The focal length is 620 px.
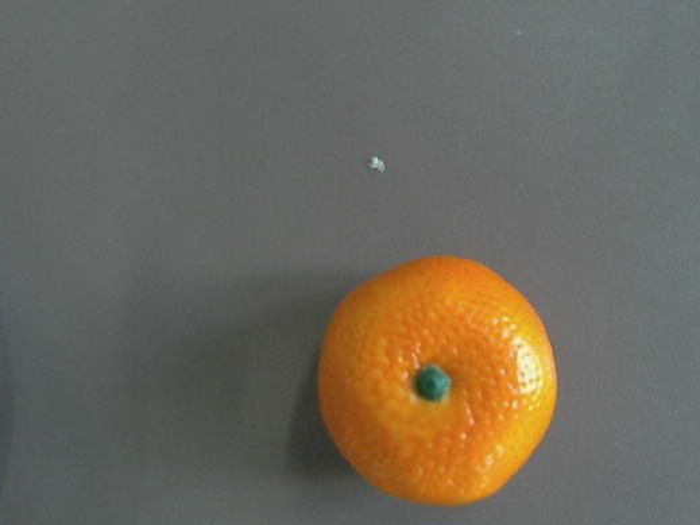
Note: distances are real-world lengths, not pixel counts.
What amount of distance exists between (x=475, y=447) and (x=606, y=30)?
0.160 meters

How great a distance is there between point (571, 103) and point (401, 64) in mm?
64

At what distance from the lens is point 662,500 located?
0.692ft

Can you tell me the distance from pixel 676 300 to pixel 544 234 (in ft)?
0.165

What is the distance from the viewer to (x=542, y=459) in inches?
8.50

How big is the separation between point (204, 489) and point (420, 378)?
10.5 centimetres

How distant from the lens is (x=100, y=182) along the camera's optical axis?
24.2 cm

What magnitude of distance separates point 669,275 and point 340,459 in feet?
0.434

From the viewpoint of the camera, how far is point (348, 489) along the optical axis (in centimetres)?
22.1

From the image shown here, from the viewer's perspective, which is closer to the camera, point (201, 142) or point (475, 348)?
point (475, 348)

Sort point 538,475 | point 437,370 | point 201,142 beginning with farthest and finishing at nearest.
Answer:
1. point 201,142
2. point 538,475
3. point 437,370

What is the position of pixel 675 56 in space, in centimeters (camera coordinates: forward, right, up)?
(22.4, 11.8, 7.5)

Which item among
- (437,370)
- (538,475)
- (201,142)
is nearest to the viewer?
(437,370)

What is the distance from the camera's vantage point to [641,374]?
215mm

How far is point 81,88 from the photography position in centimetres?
24.6

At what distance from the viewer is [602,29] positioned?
0.227m

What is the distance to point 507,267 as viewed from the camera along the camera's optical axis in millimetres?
223

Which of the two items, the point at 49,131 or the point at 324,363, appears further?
the point at 49,131

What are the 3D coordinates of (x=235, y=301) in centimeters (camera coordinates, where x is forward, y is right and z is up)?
(23.2, -4.2, -1.4)

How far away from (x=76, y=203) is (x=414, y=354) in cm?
15.1

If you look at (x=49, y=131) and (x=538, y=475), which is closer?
(x=538, y=475)

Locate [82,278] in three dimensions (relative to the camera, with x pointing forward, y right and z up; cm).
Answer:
(23.9, -10.2, -0.6)

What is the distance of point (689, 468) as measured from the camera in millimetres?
211
